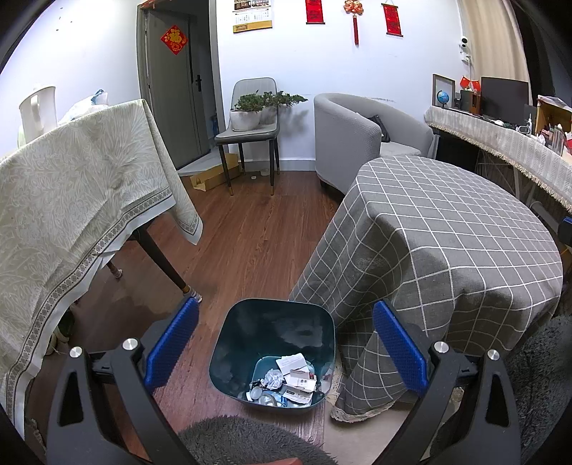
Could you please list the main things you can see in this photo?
I can see an open bin with litter in it, tables covered with cloths, a grey sofa, a chair holding a potted plant, a monitor, red wall decorations and a gripper with blue pads.
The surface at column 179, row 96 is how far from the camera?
1897 mm.
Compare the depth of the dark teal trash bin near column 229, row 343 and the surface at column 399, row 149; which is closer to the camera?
The dark teal trash bin near column 229, row 343.
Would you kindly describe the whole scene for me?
The photo shows an indoor room with white walls, a wood-look floor and several cloth-covered tables. An open bin with some litter inside stands on the floor between the arms of the grippers, and a grey sofa and a chair with a plant are further back. Red decorations hang on the wall and on the door.
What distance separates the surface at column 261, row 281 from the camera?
870 mm.
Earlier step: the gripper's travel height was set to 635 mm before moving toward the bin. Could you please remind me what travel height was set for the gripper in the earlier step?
The gripper's travel height was set to 635 mm.
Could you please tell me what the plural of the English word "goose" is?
The plural of "goose" is "geese".
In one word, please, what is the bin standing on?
Floor
